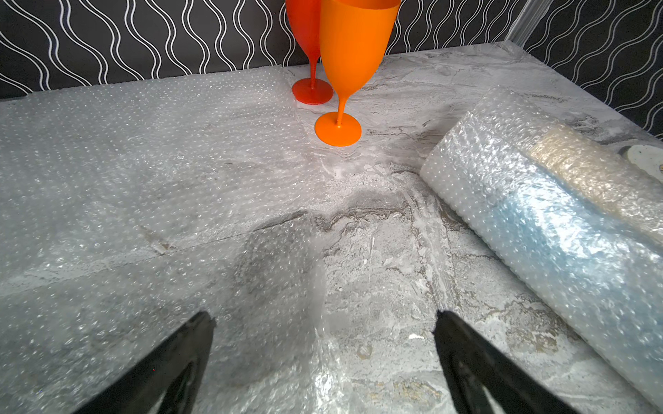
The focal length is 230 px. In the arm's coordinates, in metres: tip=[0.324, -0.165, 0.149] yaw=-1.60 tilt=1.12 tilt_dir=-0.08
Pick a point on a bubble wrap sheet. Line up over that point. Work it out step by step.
Bubble wrap sheet: pixel (588, 262)
Going straight down, the gripper lands at: (313, 360)
Error right in the picture ≈ 0.237 m
Error up in the picture ≈ 0.063 m
Picture right, in the arm's axes = (cos(yaw), sin(yaw)) = (cos(-1.60), sin(-1.60)) = (-0.029, -1.000)
Picture up, in the arm's axes = (-sin(yaw), cos(yaw)) = (1.000, -0.029)
Move = error right × picture right + error up × picture up = 0.237 × (-0.029, -1.000) + 0.063 × (1.000, -0.029) = (0.056, -0.239) m
Goal = tip + move = (0.324, -0.165) + (0.056, -0.239) = (0.380, -0.404) m
Length of the move = √(0.056² + (-0.239)²) = 0.245 m
Already lined up (within 0.02 m)? 0.245 ≥ 0.02, so no
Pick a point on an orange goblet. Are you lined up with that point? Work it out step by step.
Orange goblet: pixel (355, 22)
Going straight down, the gripper lands at: (313, 360)
Error right in the picture ≈ 0.027 m
Error up in the picture ≈ 0.248 m
Picture right, in the arm's axes = (cos(yaw), sin(yaw)) = (cos(-1.60), sin(-1.60)) = (-0.029, -1.000)
Picture up, in the arm's axes = (-sin(yaw), cos(yaw)) = (1.000, -0.029)
Move = error right × picture right + error up × picture up = 0.027 × (-0.029, -1.000) + 0.248 × (1.000, -0.029) = (0.247, -0.034) m
Goal = tip + move = (0.324, -0.165) + (0.247, -0.034) = (0.571, -0.199) m
Length of the move = √(0.247² + (-0.034)²) = 0.249 m
Lined up (within 0.02 m)? 0.249 ≥ 0.02, so no
